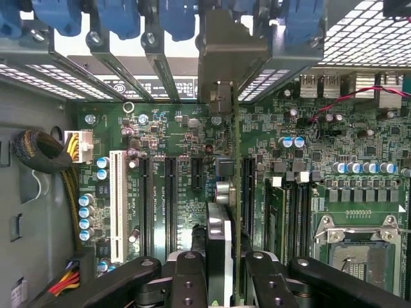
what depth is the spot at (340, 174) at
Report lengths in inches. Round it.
8 inches
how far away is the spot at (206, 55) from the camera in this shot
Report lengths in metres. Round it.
0.10 metres
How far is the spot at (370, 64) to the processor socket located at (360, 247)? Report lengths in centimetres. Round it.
15 centimetres
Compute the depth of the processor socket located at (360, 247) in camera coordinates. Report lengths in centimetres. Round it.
21 centimetres
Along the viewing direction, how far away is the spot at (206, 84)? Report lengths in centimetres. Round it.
14 centimetres
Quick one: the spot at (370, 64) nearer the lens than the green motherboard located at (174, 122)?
yes
